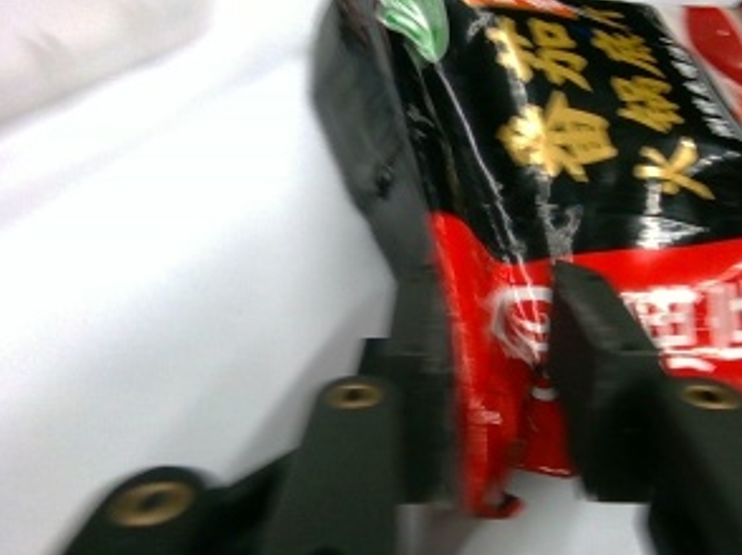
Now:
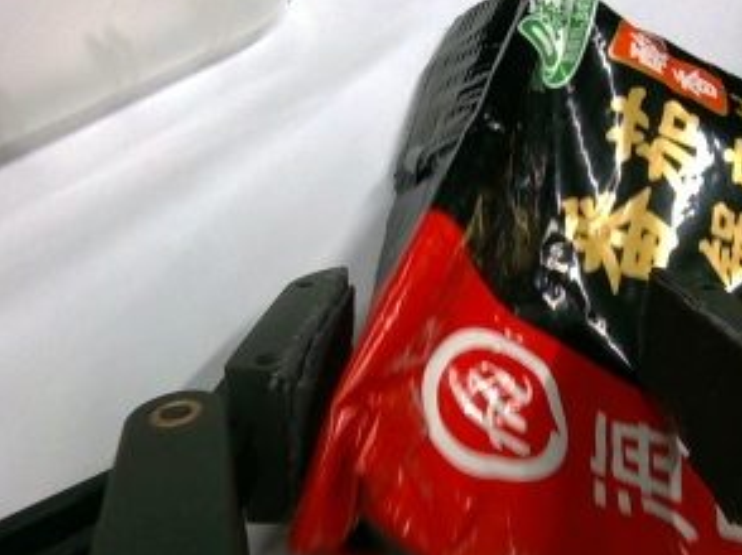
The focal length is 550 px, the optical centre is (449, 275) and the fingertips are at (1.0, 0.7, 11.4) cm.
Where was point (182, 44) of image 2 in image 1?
[115, 43]
